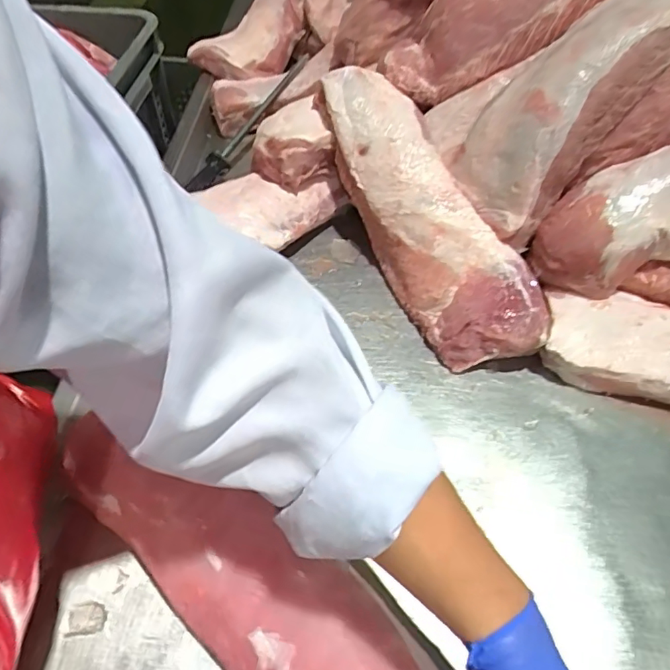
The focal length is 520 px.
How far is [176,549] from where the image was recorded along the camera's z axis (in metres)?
0.431

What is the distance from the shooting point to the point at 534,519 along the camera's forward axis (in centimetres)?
50.6

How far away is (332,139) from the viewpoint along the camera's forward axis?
69.1 cm

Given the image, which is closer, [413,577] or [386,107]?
[413,577]

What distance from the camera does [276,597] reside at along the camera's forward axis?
0.407 metres

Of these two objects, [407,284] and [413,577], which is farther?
[407,284]

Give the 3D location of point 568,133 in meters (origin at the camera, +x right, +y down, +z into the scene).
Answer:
(0.260, -0.224, 0.573)

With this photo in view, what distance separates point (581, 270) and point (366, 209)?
0.274 m

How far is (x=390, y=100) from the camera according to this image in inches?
26.60

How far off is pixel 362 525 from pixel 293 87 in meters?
0.805

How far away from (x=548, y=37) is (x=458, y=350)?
41.7cm

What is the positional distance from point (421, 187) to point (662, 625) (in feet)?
1.690

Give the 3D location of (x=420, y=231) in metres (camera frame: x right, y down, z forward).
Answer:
(0.107, -0.129, 0.644)

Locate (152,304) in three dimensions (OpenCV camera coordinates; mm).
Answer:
(-86, -14, 242)

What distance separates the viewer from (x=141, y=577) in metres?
0.461

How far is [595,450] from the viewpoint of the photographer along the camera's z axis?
0.558 m

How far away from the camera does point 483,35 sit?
2.139 ft

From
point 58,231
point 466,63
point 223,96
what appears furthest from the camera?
point 223,96

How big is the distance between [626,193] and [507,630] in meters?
0.490

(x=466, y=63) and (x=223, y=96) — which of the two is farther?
(x=223, y=96)

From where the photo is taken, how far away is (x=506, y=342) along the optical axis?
1.901 ft

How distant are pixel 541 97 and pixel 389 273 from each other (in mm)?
268

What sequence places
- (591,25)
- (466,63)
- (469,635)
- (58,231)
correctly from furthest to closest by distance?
(466,63), (591,25), (469,635), (58,231)
